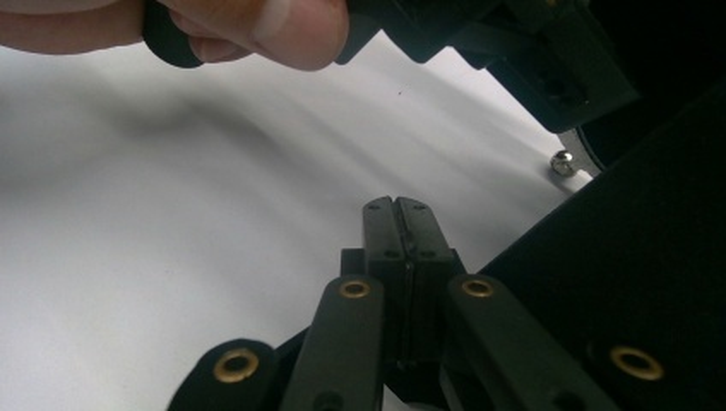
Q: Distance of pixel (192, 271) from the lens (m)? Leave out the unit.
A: 0.121
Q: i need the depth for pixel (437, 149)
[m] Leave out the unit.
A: 0.166
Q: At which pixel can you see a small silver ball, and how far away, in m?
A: (562, 161), 0.163 metres
